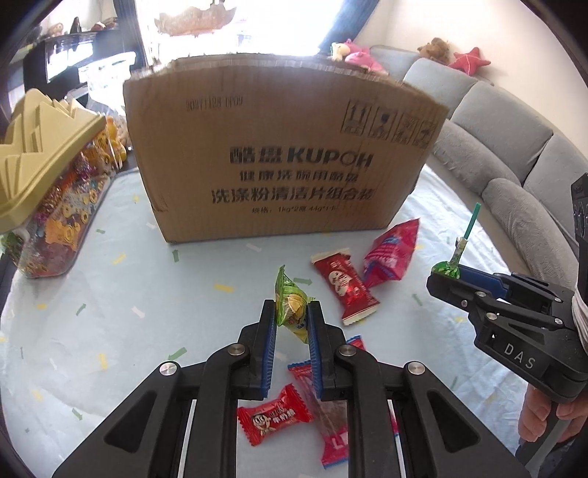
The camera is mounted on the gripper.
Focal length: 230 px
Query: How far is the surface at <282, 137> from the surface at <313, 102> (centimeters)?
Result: 3.0 centimeters
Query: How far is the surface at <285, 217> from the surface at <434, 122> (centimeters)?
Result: 14.9 centimeters
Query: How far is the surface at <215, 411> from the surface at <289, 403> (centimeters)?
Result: 8.4 centimeters
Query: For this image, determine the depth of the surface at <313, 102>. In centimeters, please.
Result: 11.2 centimeters
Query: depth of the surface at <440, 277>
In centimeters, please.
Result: 13.6 centimeters
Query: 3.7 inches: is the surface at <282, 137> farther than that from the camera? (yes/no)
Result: yes
